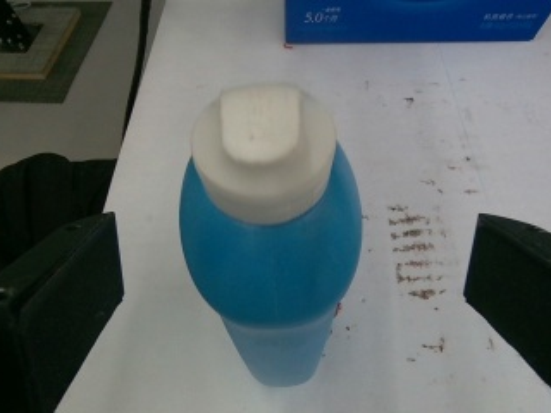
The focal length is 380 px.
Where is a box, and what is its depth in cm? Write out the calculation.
Pixel: (417, 19)
Edges: (284, 22), (544, 22)
Apparent size = 544 − 284 = 260 px
Physical size ≈ 24.4 cm
Distance = focal length × physical size ÷ apparent size = 380 × 24.4 ÷ 260 = 35.7 cm
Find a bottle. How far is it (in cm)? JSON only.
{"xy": [272, 250], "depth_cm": 8.8}
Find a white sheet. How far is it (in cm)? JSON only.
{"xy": [515, 145], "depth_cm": 30.5}
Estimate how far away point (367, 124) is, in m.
0.325
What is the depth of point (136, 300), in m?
0.259
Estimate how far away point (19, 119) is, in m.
1.300
